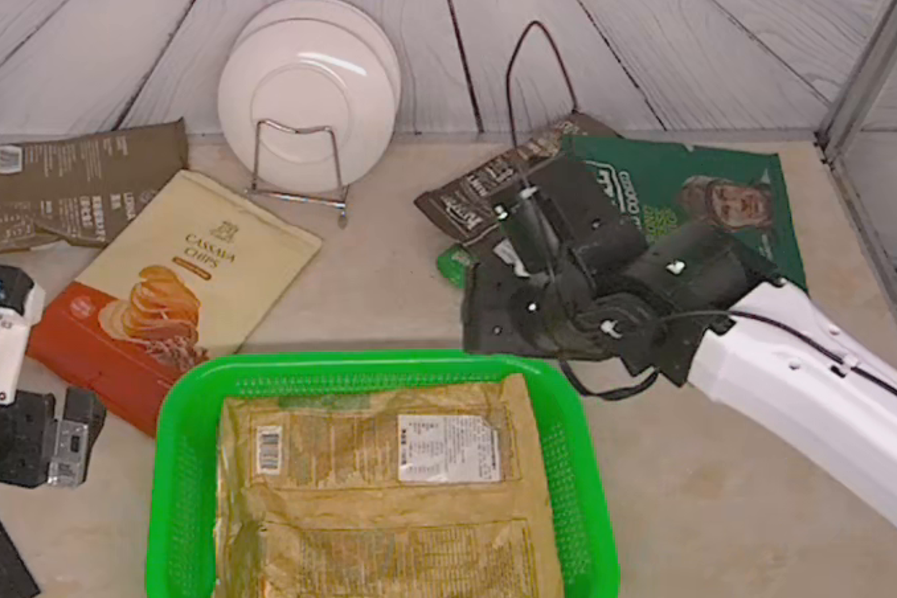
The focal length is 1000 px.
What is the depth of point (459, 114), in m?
1.24
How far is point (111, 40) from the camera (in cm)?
116.1
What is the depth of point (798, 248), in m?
1.11
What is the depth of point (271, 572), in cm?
83.8
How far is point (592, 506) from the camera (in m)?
0.84
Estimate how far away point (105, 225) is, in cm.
113.0
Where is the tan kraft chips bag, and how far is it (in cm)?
(406, 504), 88.6 cm
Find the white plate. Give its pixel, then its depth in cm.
(308, 95), 108.7 cm
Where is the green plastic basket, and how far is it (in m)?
(179, 467), 0.861 m
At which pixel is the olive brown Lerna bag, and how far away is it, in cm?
(65, 189), 117.1 cm
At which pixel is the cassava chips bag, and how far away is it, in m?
(193, 271), 1.079 m
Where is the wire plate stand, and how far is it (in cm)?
(341, 201), 114.4 cm
